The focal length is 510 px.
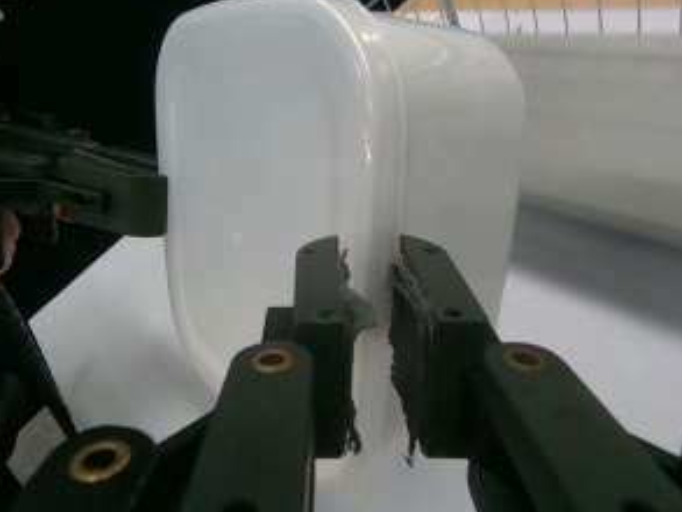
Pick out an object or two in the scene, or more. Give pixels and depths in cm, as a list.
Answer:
- container [334,147]: 11.7 cm

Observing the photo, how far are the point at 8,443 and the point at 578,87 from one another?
45.7 cm

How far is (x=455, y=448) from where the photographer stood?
0.081m

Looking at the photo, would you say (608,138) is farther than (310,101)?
Yes

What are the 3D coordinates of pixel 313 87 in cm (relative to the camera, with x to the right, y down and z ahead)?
(-0.7, -4.0, 12.0)

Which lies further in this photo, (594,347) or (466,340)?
(594,347)

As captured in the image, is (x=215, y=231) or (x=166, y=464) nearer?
(x=166, y=464)

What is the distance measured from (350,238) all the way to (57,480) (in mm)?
72

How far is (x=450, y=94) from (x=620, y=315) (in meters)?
0.165

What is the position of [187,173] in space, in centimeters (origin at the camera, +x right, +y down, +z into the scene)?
(-5.7, -3.1, 18.6)

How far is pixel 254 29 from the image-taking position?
0.452 ft

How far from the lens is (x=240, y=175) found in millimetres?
166

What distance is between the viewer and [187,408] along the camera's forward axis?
32.1 centimetres

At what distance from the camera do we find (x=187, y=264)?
19.6 cm

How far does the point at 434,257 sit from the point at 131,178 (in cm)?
12.8

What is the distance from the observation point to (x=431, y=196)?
139 millimetres

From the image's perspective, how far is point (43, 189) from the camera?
0.593 ft

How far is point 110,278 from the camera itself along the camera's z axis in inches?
18.12
